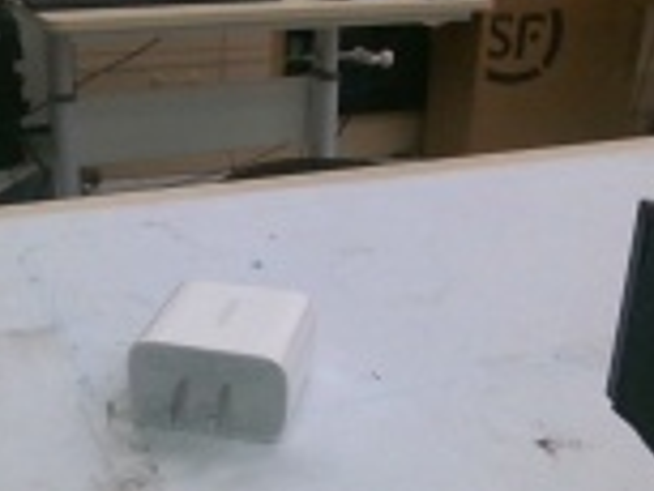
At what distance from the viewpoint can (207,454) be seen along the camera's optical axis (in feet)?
0.85

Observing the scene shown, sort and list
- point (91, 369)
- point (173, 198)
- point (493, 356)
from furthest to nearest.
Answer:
point (173, 198) → point (493, 356) → point (91, 369)

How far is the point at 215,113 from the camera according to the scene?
196.0 centimetres

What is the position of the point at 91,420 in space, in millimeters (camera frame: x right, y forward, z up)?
(-71, 271, -52)

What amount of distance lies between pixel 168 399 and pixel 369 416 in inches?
2.44

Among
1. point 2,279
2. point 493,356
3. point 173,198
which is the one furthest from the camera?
point 173,198

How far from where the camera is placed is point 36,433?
0.26 m

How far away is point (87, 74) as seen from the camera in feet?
7.65

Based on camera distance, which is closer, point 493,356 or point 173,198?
point 493,356

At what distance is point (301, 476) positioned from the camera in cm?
25.3

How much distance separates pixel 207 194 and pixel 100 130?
1429 mm

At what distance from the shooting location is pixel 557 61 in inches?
106.79

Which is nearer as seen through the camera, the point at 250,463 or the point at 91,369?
the point at 250,463

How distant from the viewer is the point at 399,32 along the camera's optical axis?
8.971 ft

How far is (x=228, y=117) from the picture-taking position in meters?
1.98

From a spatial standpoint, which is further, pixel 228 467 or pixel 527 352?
pixel 527 352

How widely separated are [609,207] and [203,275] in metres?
0.22

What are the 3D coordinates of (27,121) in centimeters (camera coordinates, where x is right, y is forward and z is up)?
(-88.7, 265.6, 36.7)

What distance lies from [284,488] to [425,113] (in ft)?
8.76

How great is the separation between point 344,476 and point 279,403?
1.03 inches

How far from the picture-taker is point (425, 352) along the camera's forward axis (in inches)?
12.81

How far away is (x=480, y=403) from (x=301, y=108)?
5.919 ft

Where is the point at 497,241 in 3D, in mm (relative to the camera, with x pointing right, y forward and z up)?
(74, 429, 2)
